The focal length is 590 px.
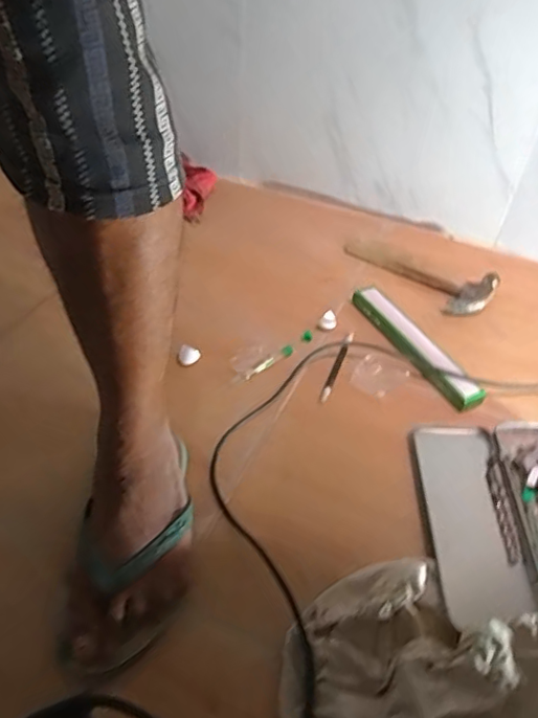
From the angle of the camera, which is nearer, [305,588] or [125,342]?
[125,342]

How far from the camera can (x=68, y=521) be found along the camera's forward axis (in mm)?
645

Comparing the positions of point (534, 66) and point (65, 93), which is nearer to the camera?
point (65, 93)

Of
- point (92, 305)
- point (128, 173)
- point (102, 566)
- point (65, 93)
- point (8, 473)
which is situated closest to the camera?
point (65, 93)

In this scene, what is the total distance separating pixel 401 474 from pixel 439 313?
0.328 m

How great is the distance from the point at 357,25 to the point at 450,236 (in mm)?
368

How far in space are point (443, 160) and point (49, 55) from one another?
78.9cm

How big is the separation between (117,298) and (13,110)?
0.140m

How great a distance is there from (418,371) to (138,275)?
473 millimetres

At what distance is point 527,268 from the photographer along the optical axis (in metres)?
1.001

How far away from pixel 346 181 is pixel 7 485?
763 millimetres

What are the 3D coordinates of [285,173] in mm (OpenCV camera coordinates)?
(32, -343, 1115)

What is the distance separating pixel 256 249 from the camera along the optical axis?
1.027 metres

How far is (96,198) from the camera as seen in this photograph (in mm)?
402

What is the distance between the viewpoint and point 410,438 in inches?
27.98

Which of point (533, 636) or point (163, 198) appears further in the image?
point (533, 636)

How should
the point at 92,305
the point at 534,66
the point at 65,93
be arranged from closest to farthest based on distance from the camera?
the point at 65,93 → the point at 92,305 → the point at 534,66

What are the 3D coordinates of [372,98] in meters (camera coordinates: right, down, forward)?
(0.170, -0.423, 0.983)

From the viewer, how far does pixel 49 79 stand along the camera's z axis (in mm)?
347

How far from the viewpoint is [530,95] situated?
2.903ft

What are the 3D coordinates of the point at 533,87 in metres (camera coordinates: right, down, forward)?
(0.390, -0.398, 0.876)

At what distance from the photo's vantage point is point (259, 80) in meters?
1.040

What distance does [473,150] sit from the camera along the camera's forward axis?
958 mm
